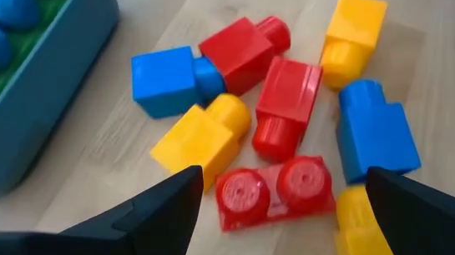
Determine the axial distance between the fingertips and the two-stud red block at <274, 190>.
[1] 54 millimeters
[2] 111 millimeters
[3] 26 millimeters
[3]
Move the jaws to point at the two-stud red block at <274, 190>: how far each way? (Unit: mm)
left: 2 millimeters, then down: 20 millimeters
